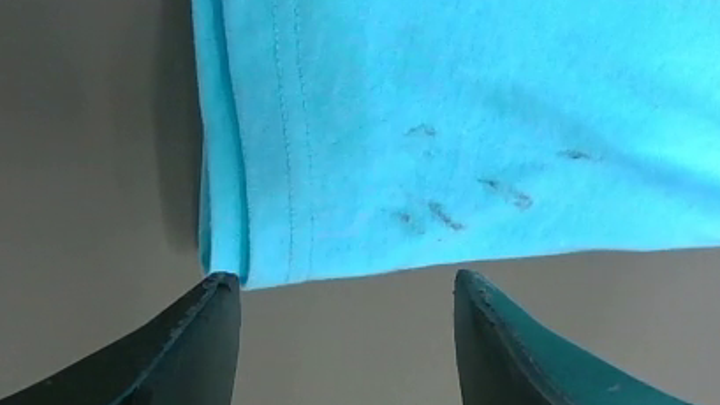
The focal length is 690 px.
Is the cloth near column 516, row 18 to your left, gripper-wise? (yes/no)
no
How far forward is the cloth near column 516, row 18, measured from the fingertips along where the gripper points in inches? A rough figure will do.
For the fingertips to be even with the cloth near column 516, row 18, the arm must advance 3 inches.
